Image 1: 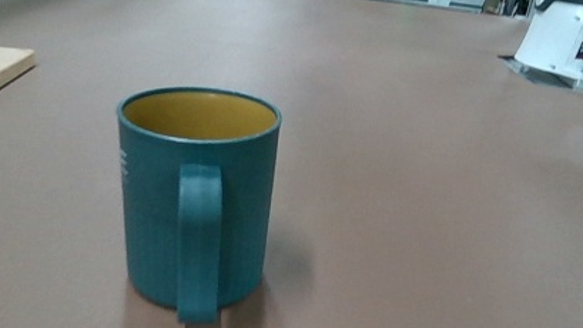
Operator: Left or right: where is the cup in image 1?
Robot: left
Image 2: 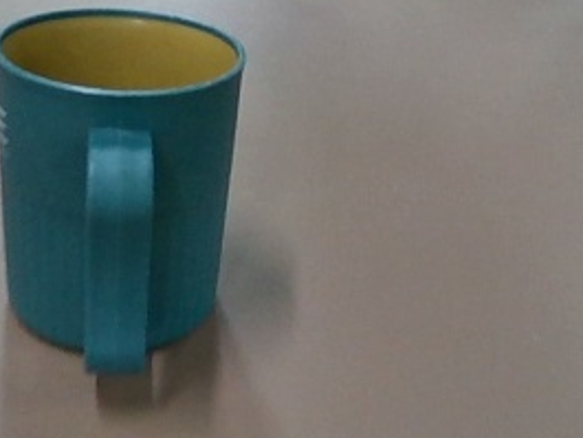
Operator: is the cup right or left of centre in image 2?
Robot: left
